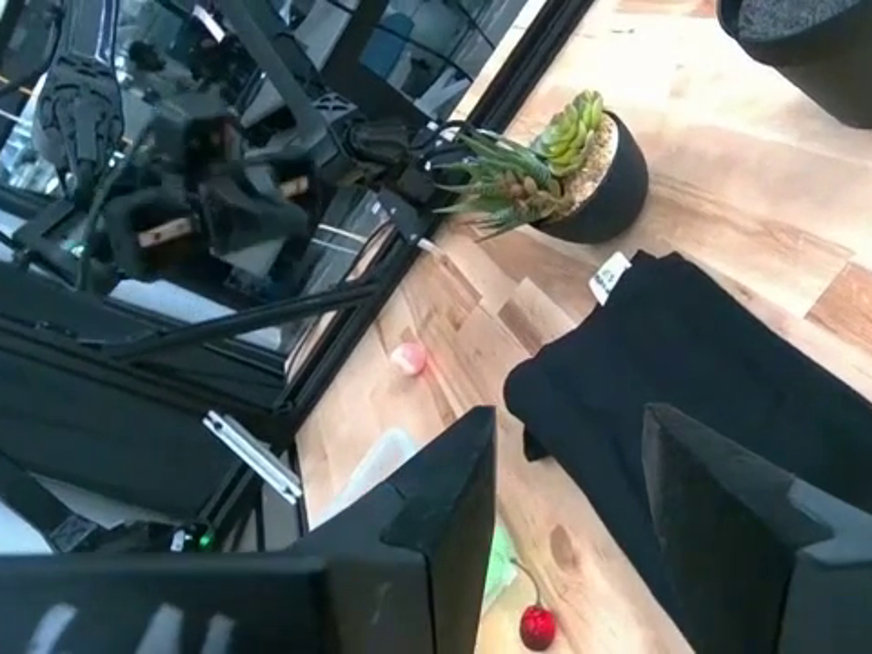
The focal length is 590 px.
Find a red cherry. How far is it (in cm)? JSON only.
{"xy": [536, 625], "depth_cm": 34.4}
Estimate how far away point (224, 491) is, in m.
0.82
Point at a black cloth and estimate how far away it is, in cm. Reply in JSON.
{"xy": [669, 346], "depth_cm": 36.5}
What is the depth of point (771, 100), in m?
0.40
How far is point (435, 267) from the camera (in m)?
0.67
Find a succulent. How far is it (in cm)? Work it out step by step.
Pixel: (565, 138)
Edge pixels: (549, 166), (600, 95)
Apparent size = sqrt((600 - 549)**2 + (166 - 95)**2) = 87 px
Real size ~ 6.2 cm
Depth = focal length * real size / apparent size = 590 * 6.2 / 87 = 42.0 cm
